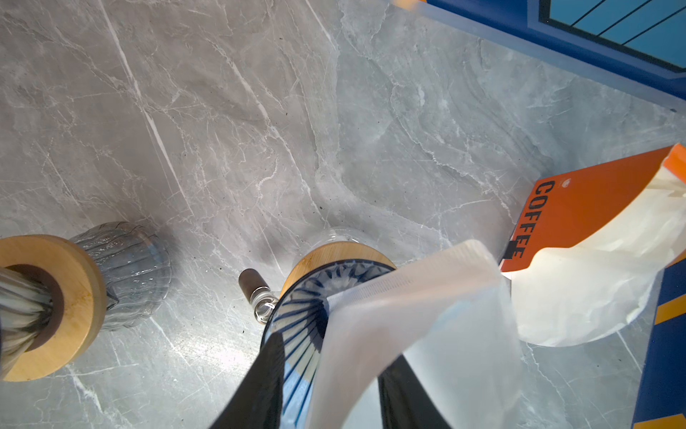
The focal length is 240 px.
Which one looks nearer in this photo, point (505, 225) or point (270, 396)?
point (270, 396)

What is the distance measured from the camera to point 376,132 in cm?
30.7

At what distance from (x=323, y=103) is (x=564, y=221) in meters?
0.288

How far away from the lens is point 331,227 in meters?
0.299

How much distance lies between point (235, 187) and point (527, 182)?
375 mm

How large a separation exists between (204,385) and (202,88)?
0.335 metres

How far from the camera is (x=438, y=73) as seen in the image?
315 millimetres

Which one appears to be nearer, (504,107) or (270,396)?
(270,396)

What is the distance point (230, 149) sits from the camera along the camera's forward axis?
0.296 metres

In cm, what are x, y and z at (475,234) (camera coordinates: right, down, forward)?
(18.0, 3.2, 30.8)

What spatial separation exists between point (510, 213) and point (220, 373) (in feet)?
1.326

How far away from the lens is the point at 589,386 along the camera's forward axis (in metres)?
0.309

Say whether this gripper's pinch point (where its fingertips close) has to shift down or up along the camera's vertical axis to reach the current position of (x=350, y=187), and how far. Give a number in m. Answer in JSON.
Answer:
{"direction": "up", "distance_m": 0.074}

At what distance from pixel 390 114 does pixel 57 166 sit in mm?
407

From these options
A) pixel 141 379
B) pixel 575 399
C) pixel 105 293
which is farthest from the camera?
pixel 575 399

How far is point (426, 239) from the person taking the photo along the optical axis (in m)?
0.304

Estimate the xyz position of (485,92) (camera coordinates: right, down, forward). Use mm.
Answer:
(199, -142, 318)

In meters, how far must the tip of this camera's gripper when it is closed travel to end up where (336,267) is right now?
0.036

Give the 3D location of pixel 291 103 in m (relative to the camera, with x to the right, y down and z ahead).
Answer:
(-0.054, -0.123, 0.303)

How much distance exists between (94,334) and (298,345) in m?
0.176

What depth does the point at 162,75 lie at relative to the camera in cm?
29.6

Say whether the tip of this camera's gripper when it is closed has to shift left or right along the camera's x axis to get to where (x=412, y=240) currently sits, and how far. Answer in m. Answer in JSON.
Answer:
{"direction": "right", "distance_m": 0.099}

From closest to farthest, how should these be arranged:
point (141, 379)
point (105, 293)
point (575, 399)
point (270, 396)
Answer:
point (270, 396) → point (105, 293) → point (141, 379) → point (575, 399)

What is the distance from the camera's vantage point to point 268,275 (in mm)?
293

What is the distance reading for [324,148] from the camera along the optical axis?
0.993 feet

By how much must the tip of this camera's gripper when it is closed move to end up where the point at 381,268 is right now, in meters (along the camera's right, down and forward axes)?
(0.025, -0.021, 0.030)
